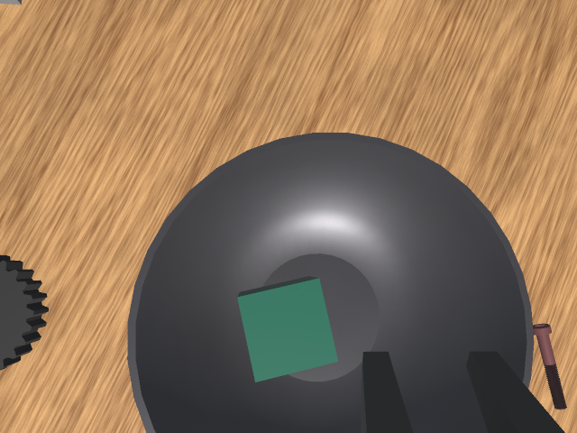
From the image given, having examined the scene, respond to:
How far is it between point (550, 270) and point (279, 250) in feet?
0.488

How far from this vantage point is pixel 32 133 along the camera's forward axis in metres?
0.235

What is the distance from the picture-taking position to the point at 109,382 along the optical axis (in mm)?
225

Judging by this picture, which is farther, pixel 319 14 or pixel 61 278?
pixel 319 14

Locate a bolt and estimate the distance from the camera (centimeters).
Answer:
(550, 364), 23.6 centimeters

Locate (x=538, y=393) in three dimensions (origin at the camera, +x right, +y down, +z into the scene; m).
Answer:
(0.132, 0.093, 0.241)

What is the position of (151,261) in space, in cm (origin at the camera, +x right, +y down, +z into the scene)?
(-5.3, 1.7, 17.6)

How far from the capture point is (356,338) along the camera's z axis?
23.3 cm

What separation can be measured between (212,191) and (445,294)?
12.2 cm

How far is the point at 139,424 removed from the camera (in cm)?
22.4

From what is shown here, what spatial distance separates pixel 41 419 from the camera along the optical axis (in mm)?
221

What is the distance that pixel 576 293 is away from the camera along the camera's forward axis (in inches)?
9.79

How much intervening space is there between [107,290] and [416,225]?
0.156 meters

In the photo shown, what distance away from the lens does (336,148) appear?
0.195 metres

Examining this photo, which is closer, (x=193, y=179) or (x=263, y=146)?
(x=263, y=146)

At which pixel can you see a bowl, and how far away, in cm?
[372, 267], 23.6 cm

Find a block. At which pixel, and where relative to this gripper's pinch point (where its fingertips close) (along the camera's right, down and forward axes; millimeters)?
[287, 327], offset (-41, 6, 62)

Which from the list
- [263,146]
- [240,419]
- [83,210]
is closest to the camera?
[263,146]

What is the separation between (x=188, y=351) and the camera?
0.207 m

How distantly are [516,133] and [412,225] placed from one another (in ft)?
0.298
